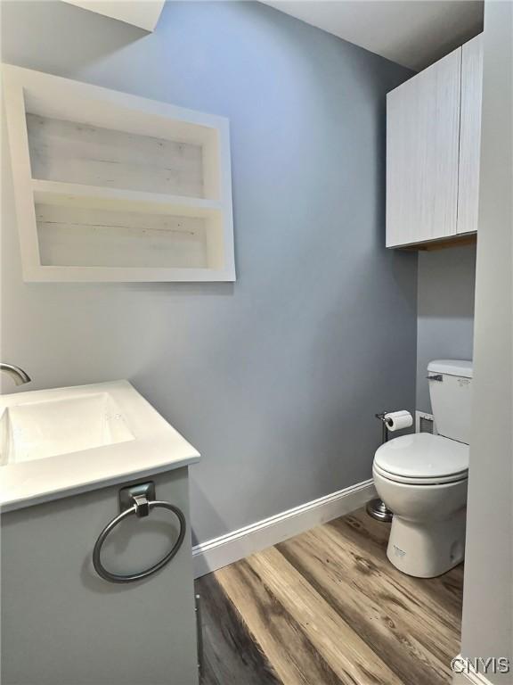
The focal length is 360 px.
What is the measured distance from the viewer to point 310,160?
1.74 metres

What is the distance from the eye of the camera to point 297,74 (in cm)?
167

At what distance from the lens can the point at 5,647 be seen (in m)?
0.59

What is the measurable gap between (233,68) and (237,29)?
6.1 inches

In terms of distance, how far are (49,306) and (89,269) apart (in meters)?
0.18

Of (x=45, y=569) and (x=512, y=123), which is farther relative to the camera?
(x=512, y=123)

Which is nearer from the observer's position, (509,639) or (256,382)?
(509,639)

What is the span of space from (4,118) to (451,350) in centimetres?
223

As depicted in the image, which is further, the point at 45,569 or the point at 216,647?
the point at 216,647

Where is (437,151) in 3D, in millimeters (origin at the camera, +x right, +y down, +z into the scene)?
(845, -890, 1698)

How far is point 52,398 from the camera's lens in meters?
1.13

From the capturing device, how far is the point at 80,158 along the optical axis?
1.32 meters

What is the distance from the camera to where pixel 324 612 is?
54.5 inches

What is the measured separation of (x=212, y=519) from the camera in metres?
1.62

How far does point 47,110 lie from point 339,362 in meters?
1.62

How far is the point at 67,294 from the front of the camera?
4.20ft

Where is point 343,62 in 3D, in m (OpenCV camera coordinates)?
(0.43, -1.37, 1.79)

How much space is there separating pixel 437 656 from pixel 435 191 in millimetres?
1842

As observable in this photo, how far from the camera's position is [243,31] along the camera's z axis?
1521 mm

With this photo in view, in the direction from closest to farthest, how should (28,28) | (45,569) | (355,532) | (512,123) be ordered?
(45,569) < (512,123) < (28,28) < (355,532)

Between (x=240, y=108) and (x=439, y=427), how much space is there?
1812 mm

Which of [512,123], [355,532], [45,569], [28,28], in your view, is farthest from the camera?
[355,532]

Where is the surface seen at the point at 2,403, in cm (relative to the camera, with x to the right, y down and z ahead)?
(-75, 18, 108)
